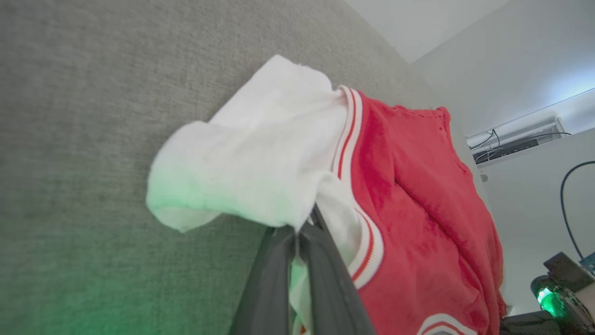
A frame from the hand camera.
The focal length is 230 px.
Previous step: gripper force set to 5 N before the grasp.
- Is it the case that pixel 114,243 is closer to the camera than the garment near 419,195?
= yes
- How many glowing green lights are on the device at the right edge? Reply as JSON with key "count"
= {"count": 1}
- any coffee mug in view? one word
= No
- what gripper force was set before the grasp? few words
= 5 N
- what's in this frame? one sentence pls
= A red and white garment with striped trim is at the dark gripper fingers, over a grey surface, with pale walls behind and a dark device with a green light at the right.
